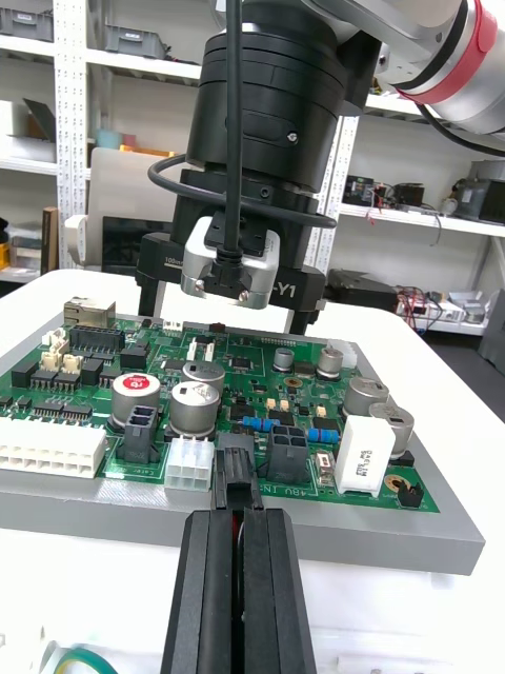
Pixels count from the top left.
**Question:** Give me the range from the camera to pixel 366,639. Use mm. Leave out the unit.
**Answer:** 138

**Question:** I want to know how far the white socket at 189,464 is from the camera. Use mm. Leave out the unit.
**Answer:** 125

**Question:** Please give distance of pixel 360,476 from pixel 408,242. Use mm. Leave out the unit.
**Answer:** 2998

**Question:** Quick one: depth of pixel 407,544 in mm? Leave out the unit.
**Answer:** 122

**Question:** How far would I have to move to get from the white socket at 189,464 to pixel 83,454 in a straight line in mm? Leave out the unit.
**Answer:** 33

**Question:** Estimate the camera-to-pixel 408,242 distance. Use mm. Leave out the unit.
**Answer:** 2846

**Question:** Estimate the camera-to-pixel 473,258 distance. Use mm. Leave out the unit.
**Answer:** 2964

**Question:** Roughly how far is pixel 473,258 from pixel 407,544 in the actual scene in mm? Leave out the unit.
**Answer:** 3310

